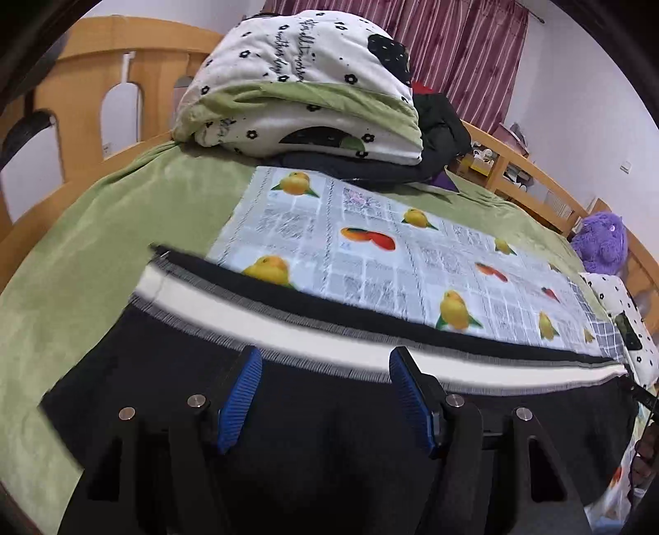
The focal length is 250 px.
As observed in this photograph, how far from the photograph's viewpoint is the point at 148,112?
39.9 centimetres

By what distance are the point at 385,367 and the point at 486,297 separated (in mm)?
245

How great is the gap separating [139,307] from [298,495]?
197mm

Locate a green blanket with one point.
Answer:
[103, 231]

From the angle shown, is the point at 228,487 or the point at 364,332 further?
the point at 364,332

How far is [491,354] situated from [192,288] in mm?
331

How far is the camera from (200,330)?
0.196m

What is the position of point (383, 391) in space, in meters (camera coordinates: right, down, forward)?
(0.050, 0.091, 0.200)

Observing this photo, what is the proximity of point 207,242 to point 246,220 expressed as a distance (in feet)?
0.227

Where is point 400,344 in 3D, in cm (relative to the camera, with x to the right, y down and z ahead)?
(7.3, 5.7, 23.4)

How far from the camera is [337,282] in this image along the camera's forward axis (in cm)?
29.6

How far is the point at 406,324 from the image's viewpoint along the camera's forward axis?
24.9 cm

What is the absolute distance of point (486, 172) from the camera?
138.6 cm

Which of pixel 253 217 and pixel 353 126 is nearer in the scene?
pixel 253 217

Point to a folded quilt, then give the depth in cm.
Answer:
[297,82], 39.5 cm

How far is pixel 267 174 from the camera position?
43.3 cm

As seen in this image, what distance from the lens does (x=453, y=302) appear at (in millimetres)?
317

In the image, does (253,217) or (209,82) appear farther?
(209,82)

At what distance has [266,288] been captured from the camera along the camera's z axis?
235 millimetres
